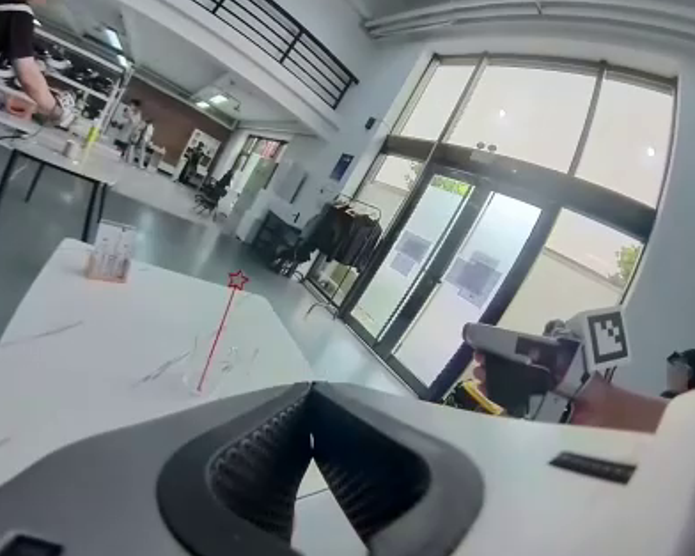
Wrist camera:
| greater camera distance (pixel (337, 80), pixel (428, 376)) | Pixel (337, 80). |
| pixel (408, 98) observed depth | 3.78 metres. |
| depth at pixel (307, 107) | 3.87 metres. |
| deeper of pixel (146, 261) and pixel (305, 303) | Pixel (305, 303). |
